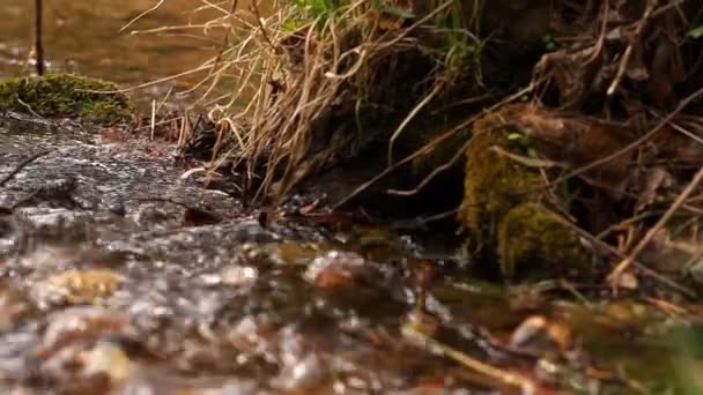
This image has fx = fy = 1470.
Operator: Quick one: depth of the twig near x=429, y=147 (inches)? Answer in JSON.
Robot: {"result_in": 66.0}
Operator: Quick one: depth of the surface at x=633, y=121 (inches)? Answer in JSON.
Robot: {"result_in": 63.7}
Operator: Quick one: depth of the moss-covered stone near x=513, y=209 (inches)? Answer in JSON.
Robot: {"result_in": 61.5}
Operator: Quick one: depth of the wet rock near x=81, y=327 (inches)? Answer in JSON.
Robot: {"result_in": 56.2}
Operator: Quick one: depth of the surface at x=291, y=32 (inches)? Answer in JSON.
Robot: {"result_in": 74.1}
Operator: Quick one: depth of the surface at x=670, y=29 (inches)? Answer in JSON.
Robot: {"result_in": 65.1}
